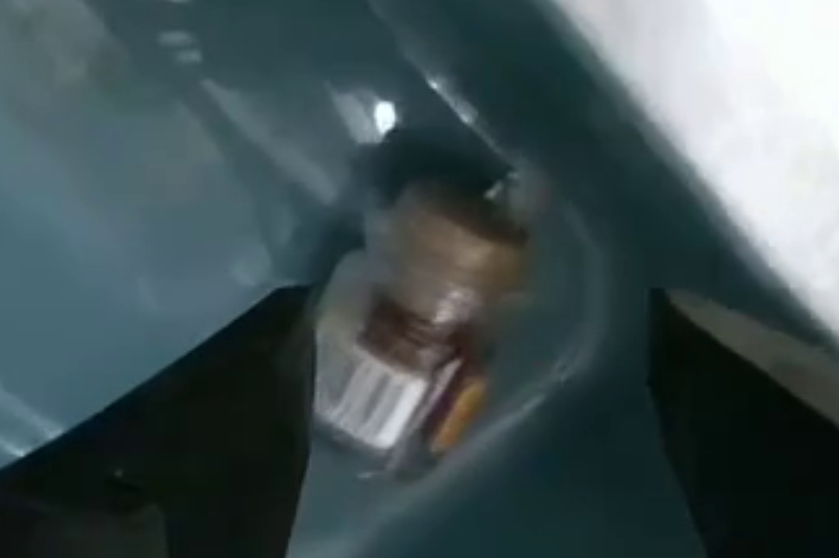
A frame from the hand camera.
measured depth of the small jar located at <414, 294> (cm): 19.2
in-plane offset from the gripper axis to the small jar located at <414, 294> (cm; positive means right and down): (-0.9, 3.7)
